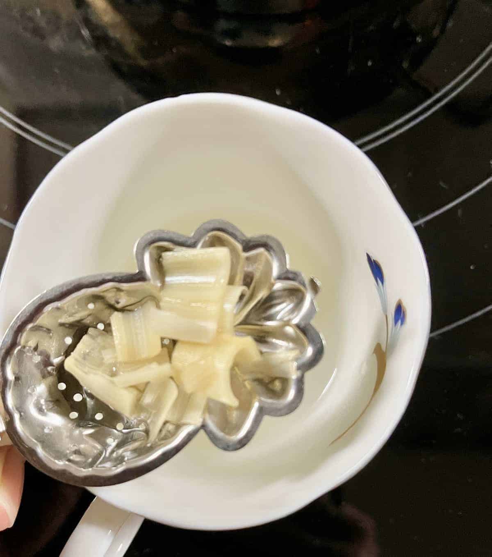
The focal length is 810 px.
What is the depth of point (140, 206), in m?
0.176
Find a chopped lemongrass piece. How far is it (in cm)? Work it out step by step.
Pixel: (105, 389)
Opposite edges: (64, 364), (135, 407)
Size in pixels = sqrt((135 - 64)**2 + (407 - 364)**2) = 83 px
True size ~ 1.6 cm
Depth = focal length * true size / size in pixels = 810 * 1.6 / 83 = 15.6 cm
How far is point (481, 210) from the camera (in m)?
0.172
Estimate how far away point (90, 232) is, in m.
0.169
